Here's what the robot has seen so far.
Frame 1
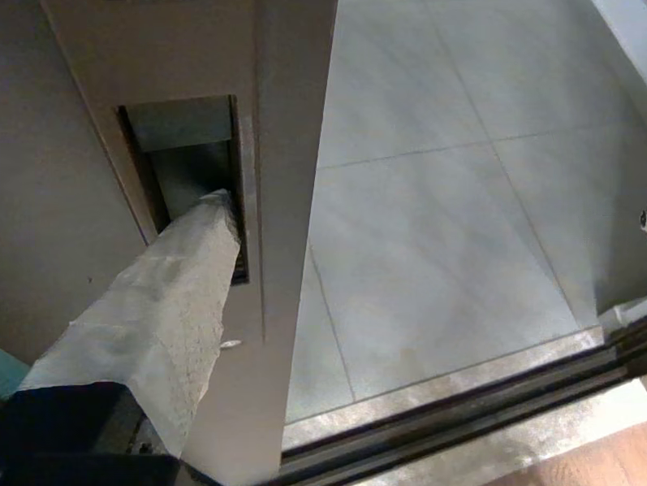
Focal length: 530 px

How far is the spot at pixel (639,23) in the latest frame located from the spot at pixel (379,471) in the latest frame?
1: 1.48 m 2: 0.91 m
1
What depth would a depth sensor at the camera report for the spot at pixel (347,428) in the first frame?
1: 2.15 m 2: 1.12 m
2
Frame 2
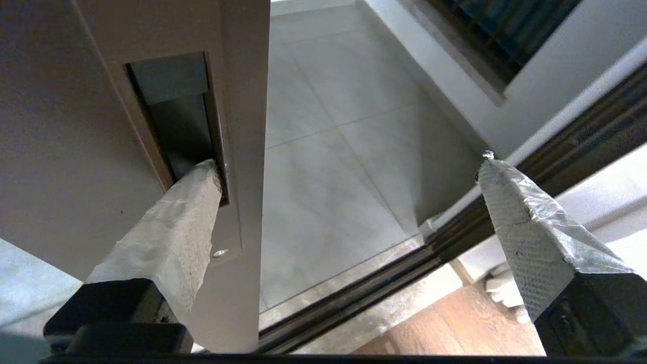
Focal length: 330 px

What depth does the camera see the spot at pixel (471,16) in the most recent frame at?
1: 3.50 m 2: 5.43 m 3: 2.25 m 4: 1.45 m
4
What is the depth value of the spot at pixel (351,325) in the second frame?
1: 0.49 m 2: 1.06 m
2
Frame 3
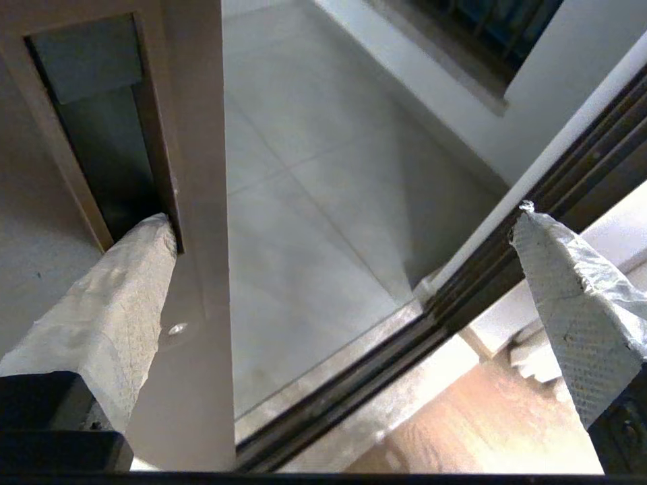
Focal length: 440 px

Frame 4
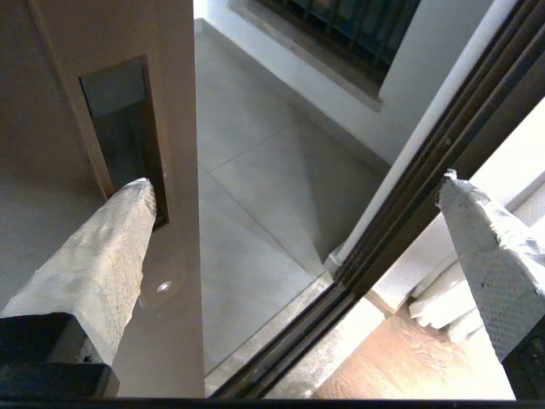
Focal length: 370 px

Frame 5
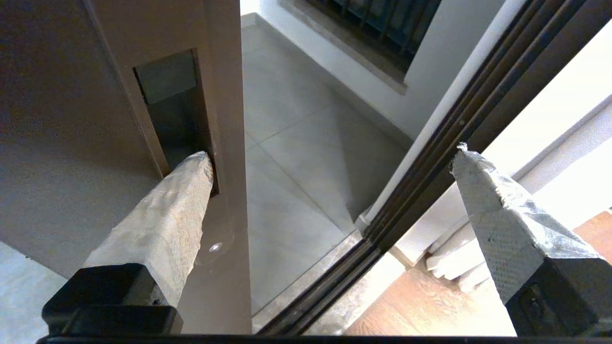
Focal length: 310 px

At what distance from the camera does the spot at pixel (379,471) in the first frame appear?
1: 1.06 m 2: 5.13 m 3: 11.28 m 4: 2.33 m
1
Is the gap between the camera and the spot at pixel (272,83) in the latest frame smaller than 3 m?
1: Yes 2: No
1
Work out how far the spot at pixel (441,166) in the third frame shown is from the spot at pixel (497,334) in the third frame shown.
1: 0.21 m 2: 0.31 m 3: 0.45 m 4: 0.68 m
4
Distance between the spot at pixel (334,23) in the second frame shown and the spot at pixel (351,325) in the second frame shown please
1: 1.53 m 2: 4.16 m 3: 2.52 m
1
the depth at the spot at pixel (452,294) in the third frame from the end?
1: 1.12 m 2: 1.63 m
1
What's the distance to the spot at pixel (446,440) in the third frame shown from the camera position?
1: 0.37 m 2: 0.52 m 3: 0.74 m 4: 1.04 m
4
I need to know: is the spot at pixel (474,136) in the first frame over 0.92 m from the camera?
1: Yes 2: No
1
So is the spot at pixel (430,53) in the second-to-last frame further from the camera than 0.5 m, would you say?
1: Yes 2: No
1
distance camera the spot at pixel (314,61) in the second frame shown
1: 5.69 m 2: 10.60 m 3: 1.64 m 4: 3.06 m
3
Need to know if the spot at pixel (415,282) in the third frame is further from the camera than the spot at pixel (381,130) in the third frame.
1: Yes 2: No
2
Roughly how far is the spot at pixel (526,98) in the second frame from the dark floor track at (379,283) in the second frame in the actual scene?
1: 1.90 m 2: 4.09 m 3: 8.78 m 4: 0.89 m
4
